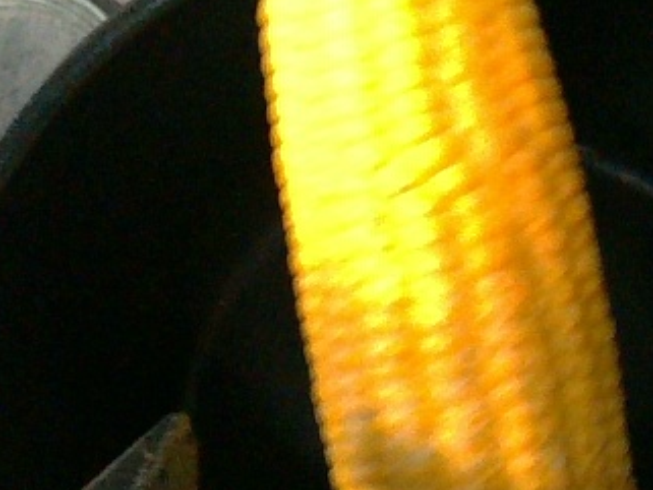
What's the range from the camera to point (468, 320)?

roughly 4.0 in

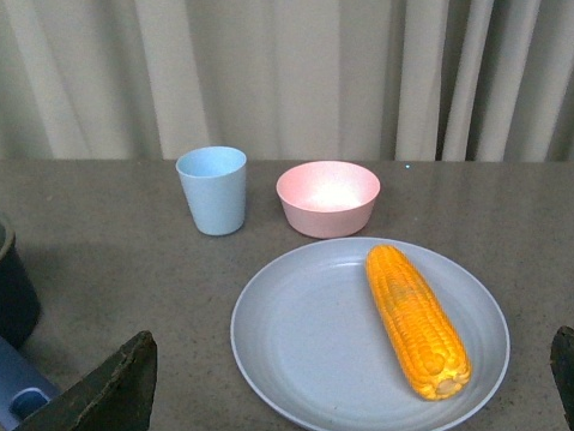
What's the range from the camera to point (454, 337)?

roughly 13.4 in

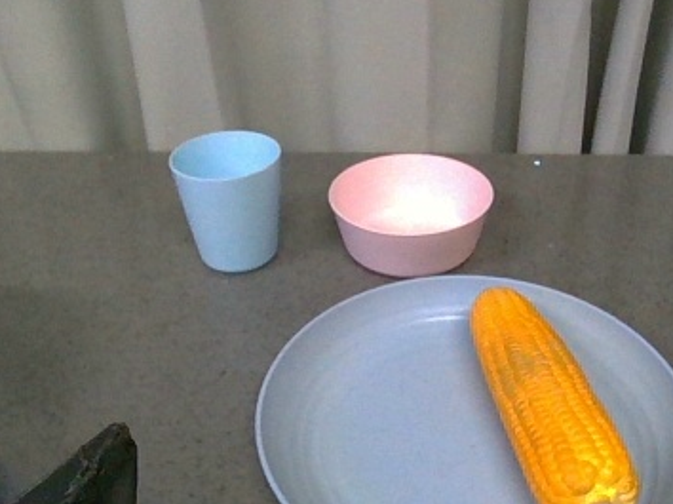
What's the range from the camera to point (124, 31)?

roughly 27.7 in

